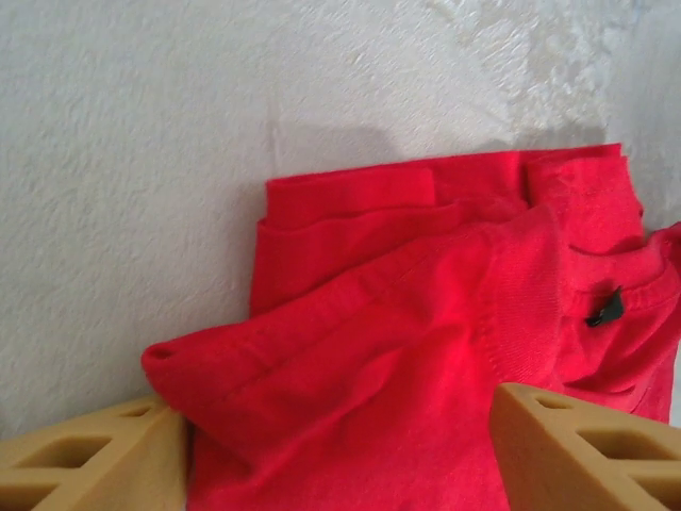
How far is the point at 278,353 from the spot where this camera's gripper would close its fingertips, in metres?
0.019

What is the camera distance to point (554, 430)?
0.069 meters

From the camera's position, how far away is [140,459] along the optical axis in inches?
2.78

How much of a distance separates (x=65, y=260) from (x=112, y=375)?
26 millimetres

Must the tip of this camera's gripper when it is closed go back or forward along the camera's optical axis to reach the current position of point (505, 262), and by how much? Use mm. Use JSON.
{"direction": "forward", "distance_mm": 27}

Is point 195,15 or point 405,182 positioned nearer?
point 195,15

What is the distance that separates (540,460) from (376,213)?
6.6cm

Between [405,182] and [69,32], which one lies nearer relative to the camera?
[69,32]

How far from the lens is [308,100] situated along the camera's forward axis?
4.19 inches

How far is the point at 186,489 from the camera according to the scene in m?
0.089

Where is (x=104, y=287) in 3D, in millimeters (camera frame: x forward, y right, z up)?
(84, -47, -7)

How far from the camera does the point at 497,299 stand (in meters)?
0.120

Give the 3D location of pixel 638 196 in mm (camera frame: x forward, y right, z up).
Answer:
(231, 171, 32)

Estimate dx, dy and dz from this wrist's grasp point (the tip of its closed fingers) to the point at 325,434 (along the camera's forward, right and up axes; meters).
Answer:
(0.003, -0.003, -0.008)

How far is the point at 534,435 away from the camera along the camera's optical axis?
2.93 inches

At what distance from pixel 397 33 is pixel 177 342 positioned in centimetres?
10.4

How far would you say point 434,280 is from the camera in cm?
10.8

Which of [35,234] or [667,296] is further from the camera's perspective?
[667,296]

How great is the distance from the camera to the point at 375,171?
0.366 ft

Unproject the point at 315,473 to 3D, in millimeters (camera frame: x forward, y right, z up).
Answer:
(96, -5, -51)

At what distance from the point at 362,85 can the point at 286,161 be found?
0.033 m

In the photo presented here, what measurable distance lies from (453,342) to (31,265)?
9.8 centimetres

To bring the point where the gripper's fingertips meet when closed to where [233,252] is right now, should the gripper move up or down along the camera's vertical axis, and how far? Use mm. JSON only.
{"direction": "up", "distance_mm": 34}

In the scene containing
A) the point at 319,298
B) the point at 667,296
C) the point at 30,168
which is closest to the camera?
the point at 30,168

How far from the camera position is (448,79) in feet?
0.442

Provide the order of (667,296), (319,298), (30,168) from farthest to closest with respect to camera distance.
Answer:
1. (667,296)
2. (319,298)
3. (30,168)

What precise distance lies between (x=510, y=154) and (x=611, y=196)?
0.061m
